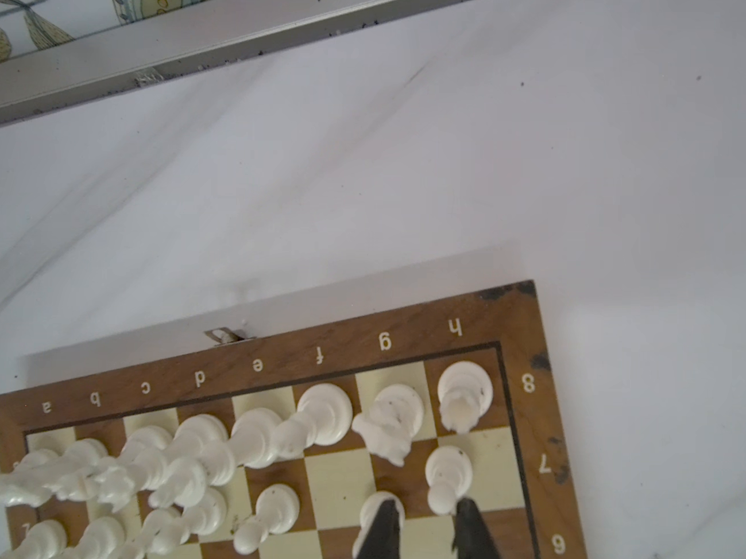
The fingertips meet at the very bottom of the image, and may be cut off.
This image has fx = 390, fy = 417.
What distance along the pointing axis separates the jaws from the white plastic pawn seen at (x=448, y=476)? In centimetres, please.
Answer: roughly 2.7 centimetres
